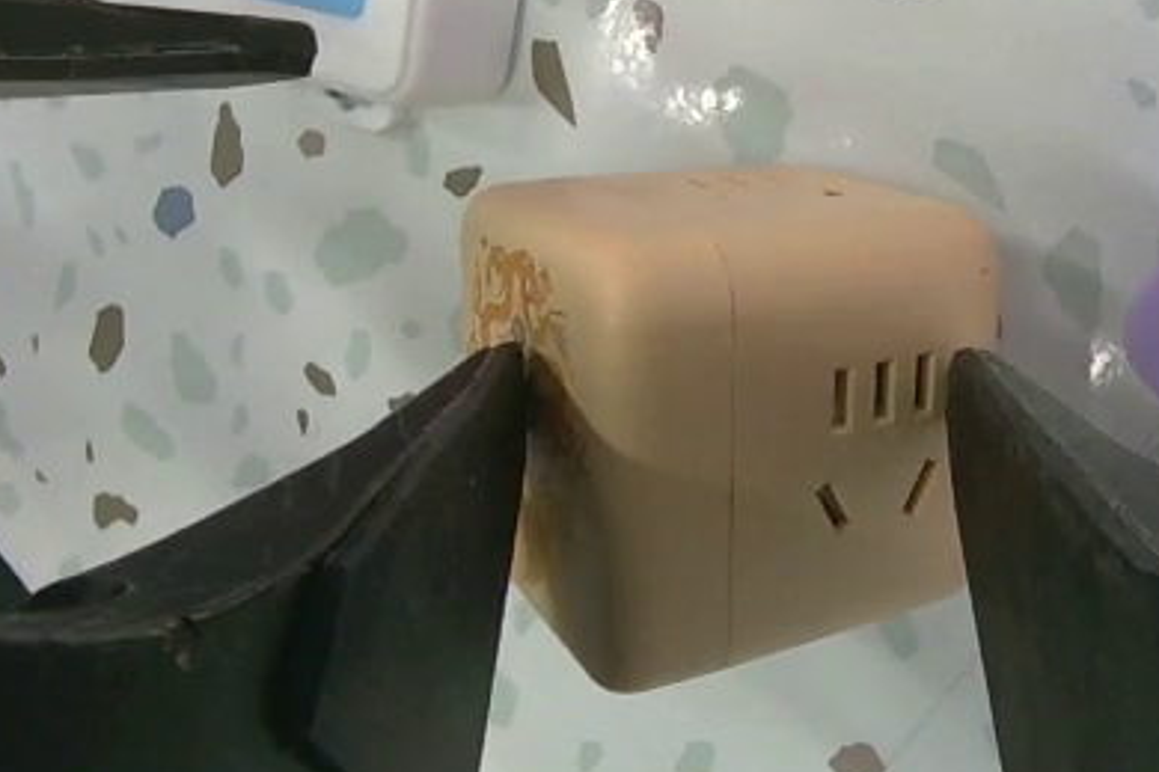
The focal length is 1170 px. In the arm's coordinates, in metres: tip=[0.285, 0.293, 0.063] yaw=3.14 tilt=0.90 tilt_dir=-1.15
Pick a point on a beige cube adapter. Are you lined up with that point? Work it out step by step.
Beige cube adapter: at (738, 337)
Spot straight below the gripper: (740, 378)
Offset right in the picture ~ 0.006 m
Offset up in the picture ~ 0.007 m
Picture right, in the arm's axes = (cos(yaw), sin(yaw)) = (cos(3.14), sin(3.14)) = (-1.000, 0.002)
Picture up, in the arm's axes = (-sin(yaw), cos(yaw)) = (-0.002, -1.000)
Move = offset right * picture right + offset up * picture up = 0.006 * (-1.000, 0.002) + 0.007 * (-0.002, -1.000) = (-0.006, -0.007) m
Goal = tip + move = (0.285, 0.293) + (-0.006, -0.007) = (0.279, 0.286) m
Length of the move = sqrt((-0.006)**2 + (-0.007)**2) = 0.009 m
Lined up (within 0.02 m)? 0.009 < 0.02, so yes
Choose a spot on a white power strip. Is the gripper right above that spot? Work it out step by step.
White power strip: at (426, 43)
Spot straight below the gripper: (740, 378)
Offset right in the picture ~ -0.080 m
Offset up in the picture ~ 0.048 m
Picture right, in the arm's axes = (cos(yaw), sin(yaw)) = (cos(3.14), sin(3.14)) = (-1.000, 0.002)
Picture up, in the arm's axes = (-sin(yaw), cos(yaw)) = (-0.002, -1.000)
Move = offset right * picture right + offset up * picture up = -0.080 * (-1.000, 0.002) + 0.048 * (-0.002, -1.000) = (0.080, -0.048) m
Goal = tip + move = (0.285, 0.293) + (0.080, -0.048) = (0.365, 0.245) m
Length of the move = sqrt(0.080**2 + (-0.048)**2) = 0.093 m
Lined up (within 0.02 m)? 0.093 >= 0.02, so no
